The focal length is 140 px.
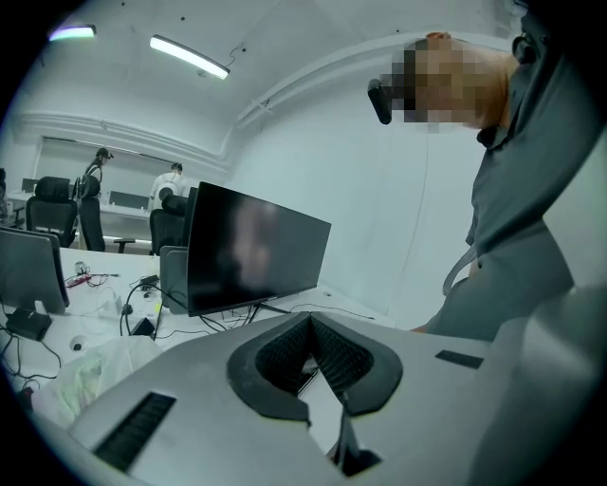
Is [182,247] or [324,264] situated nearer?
[182,247]

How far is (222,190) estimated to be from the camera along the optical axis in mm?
325

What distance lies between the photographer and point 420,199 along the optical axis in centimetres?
73.8

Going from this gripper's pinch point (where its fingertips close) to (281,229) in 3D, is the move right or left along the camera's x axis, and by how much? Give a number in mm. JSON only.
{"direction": "left", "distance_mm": 94}

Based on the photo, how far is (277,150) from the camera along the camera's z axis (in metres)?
1.63

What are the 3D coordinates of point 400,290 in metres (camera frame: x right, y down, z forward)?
(0.595, 0.303, 0.775)

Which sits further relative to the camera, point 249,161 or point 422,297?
point 249,161

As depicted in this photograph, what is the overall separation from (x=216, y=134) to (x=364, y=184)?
268.3 centimetres

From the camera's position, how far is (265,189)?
168.0 centimetres

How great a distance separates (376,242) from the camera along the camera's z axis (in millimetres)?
895

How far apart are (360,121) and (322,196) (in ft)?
2.53

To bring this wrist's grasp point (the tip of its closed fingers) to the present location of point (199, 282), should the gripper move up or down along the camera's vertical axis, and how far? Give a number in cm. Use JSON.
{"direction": "down", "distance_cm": 5.4}

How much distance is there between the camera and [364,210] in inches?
37.67

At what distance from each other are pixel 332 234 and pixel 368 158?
2.155 feet

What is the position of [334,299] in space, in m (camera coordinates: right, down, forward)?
(0.192, 0.380, 0.907)

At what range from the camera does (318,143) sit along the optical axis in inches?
49.29

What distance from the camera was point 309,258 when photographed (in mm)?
669

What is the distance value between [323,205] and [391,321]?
98.2cm

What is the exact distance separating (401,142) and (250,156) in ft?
6.95

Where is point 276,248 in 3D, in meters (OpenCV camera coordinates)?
(-0.104, 0.020, 0.507)

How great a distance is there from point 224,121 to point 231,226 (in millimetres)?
2917

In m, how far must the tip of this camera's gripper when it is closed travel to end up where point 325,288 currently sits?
1.00

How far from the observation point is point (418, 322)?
2.235 ft

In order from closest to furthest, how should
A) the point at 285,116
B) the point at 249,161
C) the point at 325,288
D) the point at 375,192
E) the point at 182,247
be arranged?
1. the point at 182,247
2. the point at 375,192
3. the point at 325,288
4. the point at 285,116
5. the point at 249,161

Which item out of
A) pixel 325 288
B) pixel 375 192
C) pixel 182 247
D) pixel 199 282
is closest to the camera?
pixel 199 282

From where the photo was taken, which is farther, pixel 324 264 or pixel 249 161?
pixel 249 161

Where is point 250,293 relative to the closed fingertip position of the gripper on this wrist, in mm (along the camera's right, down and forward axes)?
(-199, 126, 356)
